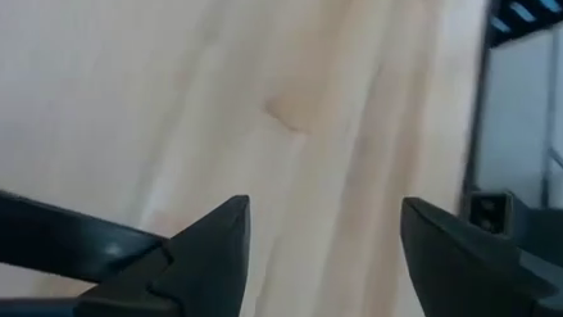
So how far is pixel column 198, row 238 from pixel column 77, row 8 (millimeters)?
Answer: About 235 mm
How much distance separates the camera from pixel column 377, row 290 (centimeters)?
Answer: About 34.2 cm
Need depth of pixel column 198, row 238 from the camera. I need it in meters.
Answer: About 0.080 m
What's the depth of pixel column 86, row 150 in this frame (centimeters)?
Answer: About 24.9 cm
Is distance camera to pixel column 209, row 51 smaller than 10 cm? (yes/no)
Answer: No
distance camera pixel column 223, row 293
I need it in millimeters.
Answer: About 80 mm
